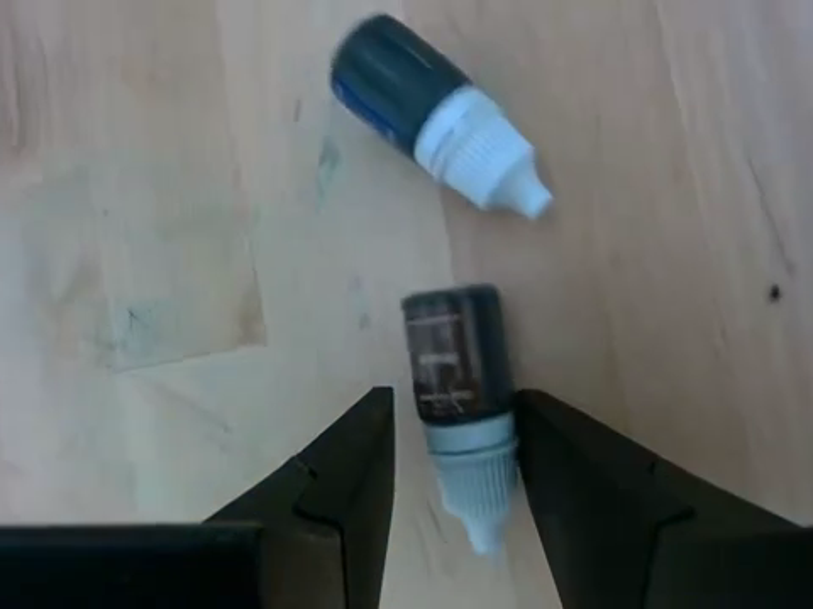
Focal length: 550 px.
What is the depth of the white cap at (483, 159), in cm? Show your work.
Actual span: about 2.5 cm
Opposite edges: (434, 110), (537, 213)
Apparent span = sqrt((537 - 434)^2 + (213 - 110)^2) = 146 px
Distance = focal length * actual span / apparent span = 550 * 2.5 / 146 = 9.4 cm
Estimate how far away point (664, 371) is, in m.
0.095
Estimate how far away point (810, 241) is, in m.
0.088
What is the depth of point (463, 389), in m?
0.094
